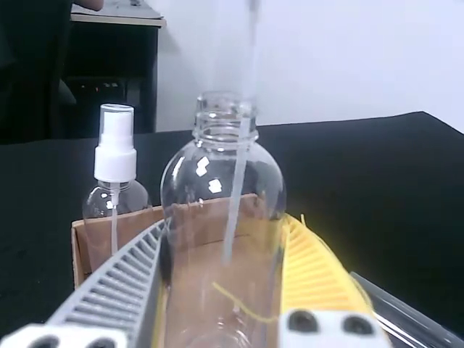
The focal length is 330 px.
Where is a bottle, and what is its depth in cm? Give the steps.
Pixel: (222, 279)
Opposite edges: (165, 220), (281, 220)
Size in the image = 281 - 165 = 116 px
Real size ≈ 3.7 cm
Distance from the camera = focal length × real size / size in the image = 330 × 3.7 / 116 = 10.5 cm
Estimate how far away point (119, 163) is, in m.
0.153
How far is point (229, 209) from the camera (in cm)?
9.7
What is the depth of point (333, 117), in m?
0.905
